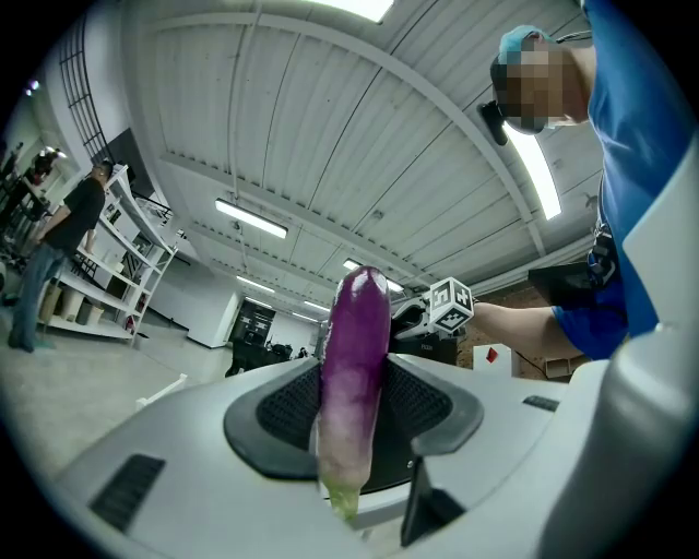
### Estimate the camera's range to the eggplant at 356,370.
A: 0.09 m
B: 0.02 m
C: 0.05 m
A

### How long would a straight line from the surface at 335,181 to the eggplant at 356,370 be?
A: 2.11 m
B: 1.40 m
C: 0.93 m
A

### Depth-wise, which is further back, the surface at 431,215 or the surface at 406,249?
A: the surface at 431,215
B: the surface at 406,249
B

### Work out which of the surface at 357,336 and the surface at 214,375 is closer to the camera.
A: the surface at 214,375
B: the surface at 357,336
B

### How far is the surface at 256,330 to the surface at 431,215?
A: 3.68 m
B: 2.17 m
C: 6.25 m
C

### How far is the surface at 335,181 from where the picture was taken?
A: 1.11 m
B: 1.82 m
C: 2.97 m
B

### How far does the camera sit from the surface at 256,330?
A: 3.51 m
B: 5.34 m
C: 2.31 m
B

